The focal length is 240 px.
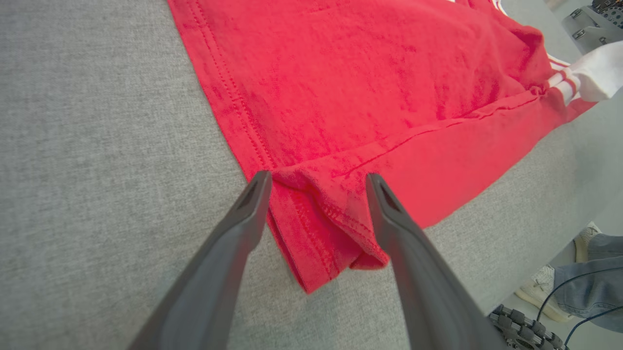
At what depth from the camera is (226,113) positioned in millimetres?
127

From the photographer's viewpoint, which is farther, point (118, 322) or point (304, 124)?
point (304, 124)

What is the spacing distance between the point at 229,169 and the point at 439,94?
160mm

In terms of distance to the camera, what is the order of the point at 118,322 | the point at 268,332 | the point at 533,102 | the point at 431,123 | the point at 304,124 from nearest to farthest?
the point at 118,322
the point at 268,332
the point at 304,124
the point at 431,123
the point at 533,102

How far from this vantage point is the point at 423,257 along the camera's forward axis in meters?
0.067

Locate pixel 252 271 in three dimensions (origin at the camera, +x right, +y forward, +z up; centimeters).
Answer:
(-2.9, 11.6, -5.1)

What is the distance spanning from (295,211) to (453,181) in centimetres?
11.3

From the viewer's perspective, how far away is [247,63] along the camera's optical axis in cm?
13.8

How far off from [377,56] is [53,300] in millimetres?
215

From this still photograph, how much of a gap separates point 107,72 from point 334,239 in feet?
0.471

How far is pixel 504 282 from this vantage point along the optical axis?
0.611ft

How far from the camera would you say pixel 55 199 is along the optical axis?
94mm

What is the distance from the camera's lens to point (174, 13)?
0.430 feet

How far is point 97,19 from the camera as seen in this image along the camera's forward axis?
118 mm

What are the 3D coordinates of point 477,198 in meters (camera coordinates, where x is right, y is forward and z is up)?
(0.131, 0.184, -0.025)

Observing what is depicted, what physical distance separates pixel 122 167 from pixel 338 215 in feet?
0.339

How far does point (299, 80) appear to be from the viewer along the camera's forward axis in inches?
5.75

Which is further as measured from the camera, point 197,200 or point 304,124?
point 304,124

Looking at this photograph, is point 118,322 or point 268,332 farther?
point 268,332

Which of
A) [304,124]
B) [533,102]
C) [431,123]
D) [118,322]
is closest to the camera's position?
[118,322]

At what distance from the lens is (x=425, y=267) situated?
2.55 inches

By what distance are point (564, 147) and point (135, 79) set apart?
40.3 centimetres

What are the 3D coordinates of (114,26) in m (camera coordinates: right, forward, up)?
(-0.104, 0.120, 0.074)
